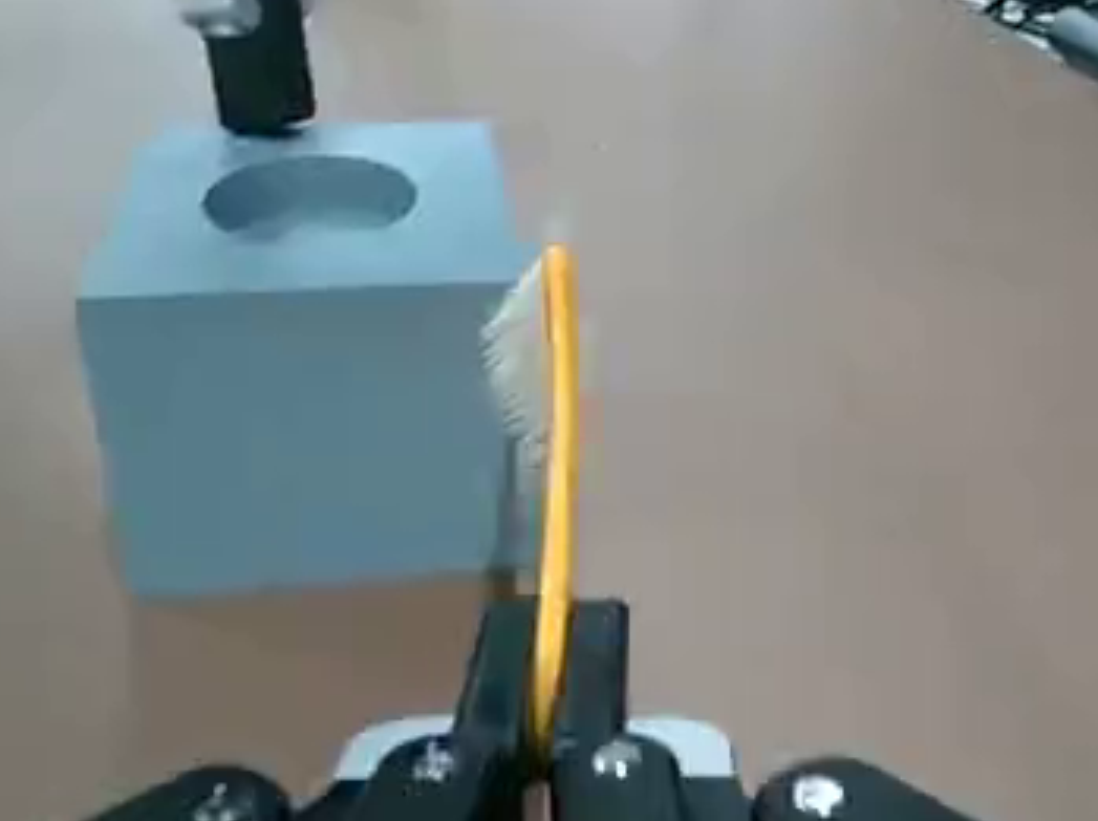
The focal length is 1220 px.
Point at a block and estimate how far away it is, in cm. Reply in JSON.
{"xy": [291, 297], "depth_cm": 24.2}
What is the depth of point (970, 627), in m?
0.278
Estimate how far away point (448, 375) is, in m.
0.258
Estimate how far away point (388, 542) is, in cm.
27.7
